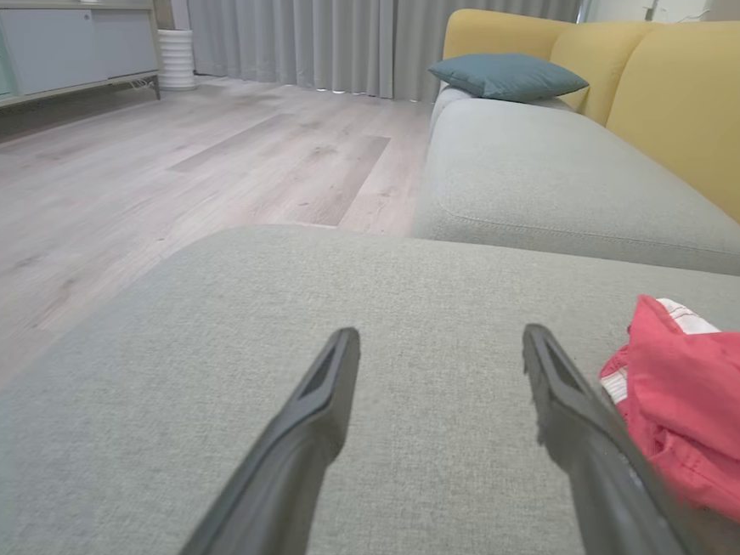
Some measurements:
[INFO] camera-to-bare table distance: can't see any bare table
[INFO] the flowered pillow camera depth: no flowered pillow in this image
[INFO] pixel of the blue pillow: <506, 74>
